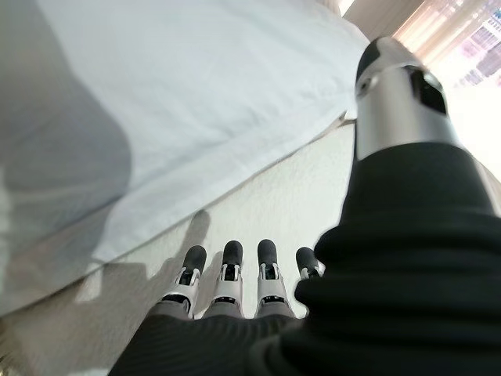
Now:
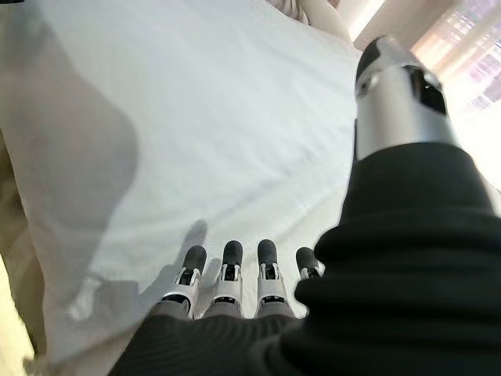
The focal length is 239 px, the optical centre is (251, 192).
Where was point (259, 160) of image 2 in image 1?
[204, 122]
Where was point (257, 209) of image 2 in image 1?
[198, 173]
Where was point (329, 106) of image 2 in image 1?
[294, 71]
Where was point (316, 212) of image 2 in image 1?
[264, 177]
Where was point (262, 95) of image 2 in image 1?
[215, 55]
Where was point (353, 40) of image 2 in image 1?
[343, 13]
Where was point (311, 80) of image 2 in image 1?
[276, 43]
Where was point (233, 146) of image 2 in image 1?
[175, 107]
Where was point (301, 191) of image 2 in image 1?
[250, 155]
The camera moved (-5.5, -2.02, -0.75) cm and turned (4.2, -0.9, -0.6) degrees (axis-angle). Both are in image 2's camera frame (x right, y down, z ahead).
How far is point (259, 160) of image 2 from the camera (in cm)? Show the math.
Same point in image 1: (204, 122)
Lens distortion: small
Without the rotation = (204, 122) rotated by (-4.2, 0.9, 0.6) degrees = (209, 140)
Shift in x = 209 - 259 = -50 px
Pixels from centre = 209 - 251 = -42 px
Depth = (focal length × move right - pixels from centre × move ahead) / shift = (239 × (-5.5) - (-42) × (-0.75)) / (-50) = (-1314.5 - 31.5) / (-50) = -1346 / (-50) = 26.9 cm
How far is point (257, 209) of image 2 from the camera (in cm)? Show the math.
Same point in image 1: (198, 173)
Lens distortion: small
Without the rotation = (198, 173) rotated by (-4.2, 0.9, 0.6) degrees = (202, 190)
Shift in x = 202 - 257 = -55 px
Pixels from centre = 202 - 251 = -49 px
Depth = (focal length × move right - pixels from centre × move ahead) / shift = (239 × (-5.5) - (-49) × (-0.75)) / (-55) = (-1314.5 - 36.75) / (-55) = -1351.25 / (-55) = 24.6 cm
